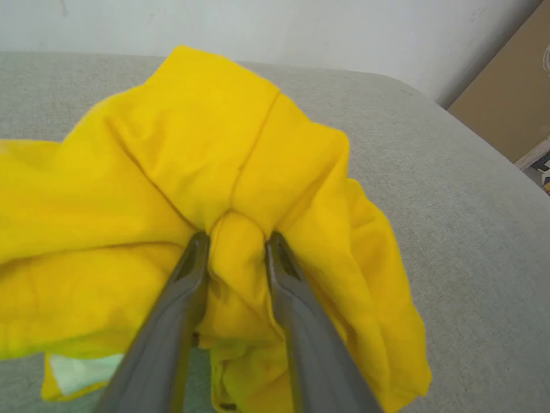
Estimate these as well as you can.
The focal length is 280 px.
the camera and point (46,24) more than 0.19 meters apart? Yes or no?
Yes
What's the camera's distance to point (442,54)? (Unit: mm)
Estimated at 793 millimeters.
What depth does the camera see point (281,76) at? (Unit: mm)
Close to 336 millimeters.
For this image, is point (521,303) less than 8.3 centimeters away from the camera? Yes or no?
No
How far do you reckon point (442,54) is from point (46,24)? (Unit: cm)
Estimated: 90.9 centimeters.
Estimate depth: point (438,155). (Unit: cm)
About 30.9 centimeters from the camera.
